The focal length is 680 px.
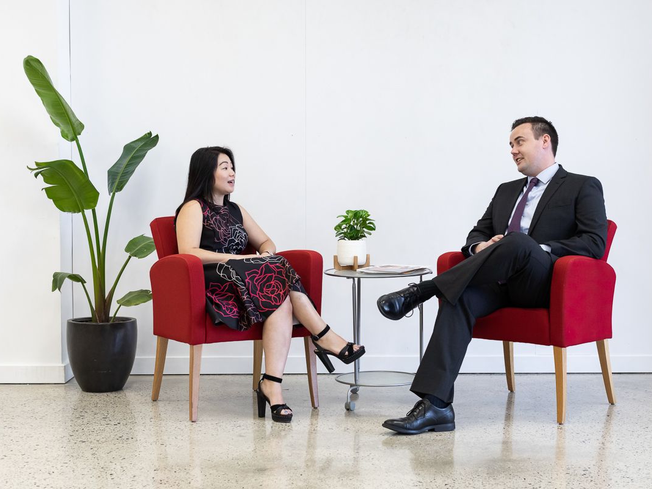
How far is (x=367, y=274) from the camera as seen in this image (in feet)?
9.68

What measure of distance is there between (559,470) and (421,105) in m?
2.23

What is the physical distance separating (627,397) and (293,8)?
2.64 meters

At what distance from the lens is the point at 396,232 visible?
3.81m

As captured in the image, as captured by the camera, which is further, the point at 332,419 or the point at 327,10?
the point at 327,10

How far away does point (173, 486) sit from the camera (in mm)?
2029

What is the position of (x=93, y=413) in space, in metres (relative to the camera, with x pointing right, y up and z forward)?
(-1.00, -0.73, 2.93)

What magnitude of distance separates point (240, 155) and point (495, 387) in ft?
6.04

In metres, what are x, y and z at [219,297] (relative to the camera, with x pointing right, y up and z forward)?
(-0.44, -0.22, 2.84)

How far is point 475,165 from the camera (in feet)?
12.5

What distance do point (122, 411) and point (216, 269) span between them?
749 millimetres

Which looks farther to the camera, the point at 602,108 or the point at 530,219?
the point at 602,108

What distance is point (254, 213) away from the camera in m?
3.80

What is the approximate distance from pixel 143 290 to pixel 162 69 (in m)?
1.24

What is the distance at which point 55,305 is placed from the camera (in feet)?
11.7

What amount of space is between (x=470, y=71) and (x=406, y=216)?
0.88 meters

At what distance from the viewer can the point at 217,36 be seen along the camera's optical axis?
148 inches

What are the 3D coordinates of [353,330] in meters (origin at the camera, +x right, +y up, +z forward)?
(0.14, -0.44, 3.50)

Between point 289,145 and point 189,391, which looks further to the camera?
point 289,145

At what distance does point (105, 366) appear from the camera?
3309 mm

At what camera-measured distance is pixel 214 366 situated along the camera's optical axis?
3.80 metres
